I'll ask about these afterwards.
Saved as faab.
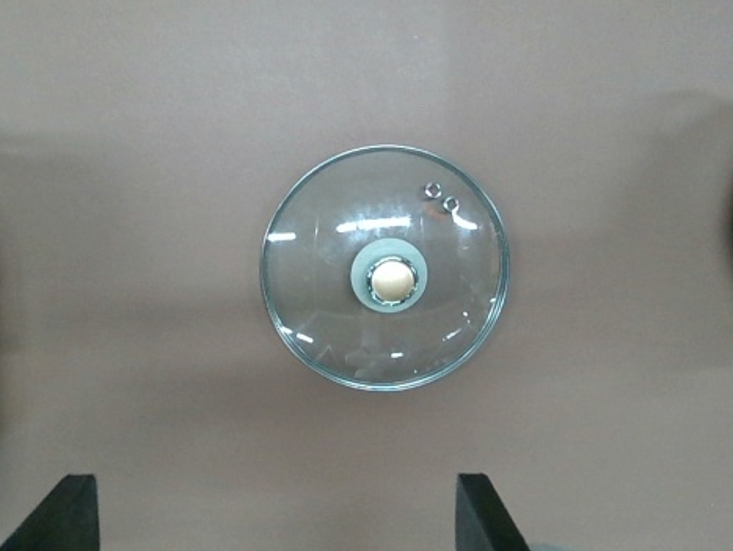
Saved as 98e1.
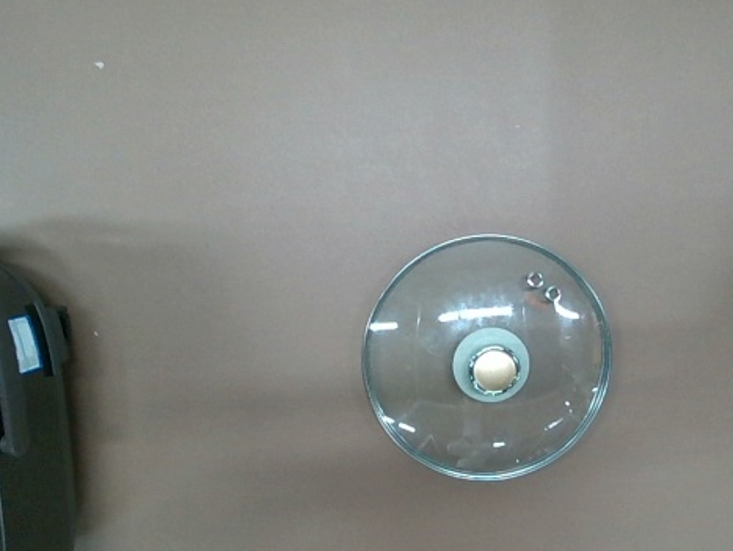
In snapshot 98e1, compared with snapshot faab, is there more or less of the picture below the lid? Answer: less
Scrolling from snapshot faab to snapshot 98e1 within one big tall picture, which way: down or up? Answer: up
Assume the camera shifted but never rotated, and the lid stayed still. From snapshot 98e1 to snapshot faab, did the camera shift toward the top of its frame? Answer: no
